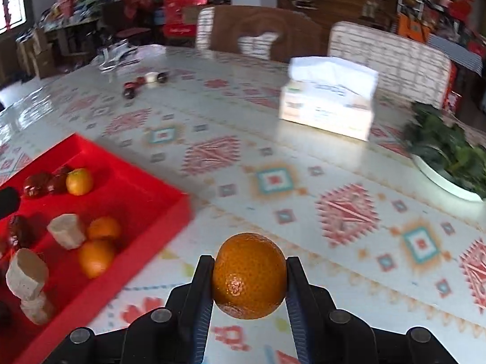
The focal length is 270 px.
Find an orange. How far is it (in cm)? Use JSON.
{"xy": [249, 280], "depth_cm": 9.6}
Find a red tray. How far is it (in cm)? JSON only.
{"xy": [80, 294], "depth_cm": 16.8}
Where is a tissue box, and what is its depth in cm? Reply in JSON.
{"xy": [328, 107], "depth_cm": 37.4}
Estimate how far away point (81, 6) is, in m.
2.619
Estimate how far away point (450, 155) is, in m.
0.307
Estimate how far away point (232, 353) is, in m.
0.179
